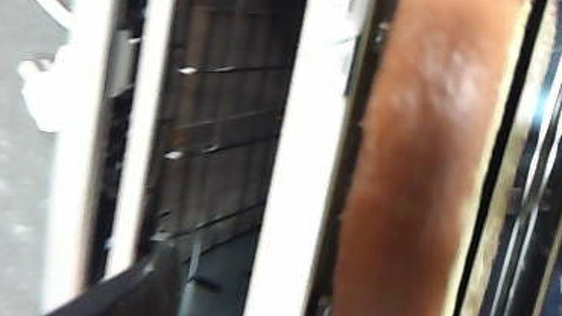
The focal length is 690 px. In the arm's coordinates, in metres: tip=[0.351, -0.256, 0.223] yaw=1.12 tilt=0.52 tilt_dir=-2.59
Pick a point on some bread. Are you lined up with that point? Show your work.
Bread: at (435, 108)
Going straight down, the gripper lands at: (380, 263)
Gap right in the image ~ 0.019 m
Gap up in the image ~ 0.032 m
Image right, in the arm's axes = (cos(yaw), sin(yaw)) = (cos(1.12), sin(1.12)) = (0.436, 0.900)
Image up, in the arm's axes = (-sin(yaw), cos(yaw)) = (-0.900, 0.436)
Move = gap right * image right + gap up * image up = 0.019 * (0.436, 0.900) + 0.032 * (-0.900, 0.436) = (-0.021, 0.031) m
Goal = tip + move = (0.351, -0.256) + (-0.021, 0.031) = (0.330, -0.225) m
Distance to move = sqrt((-0.021)**2 + 0.031**2) = 0.037 m
Lined up (within 0.02 m)? 0.037 >= 0.02, so no
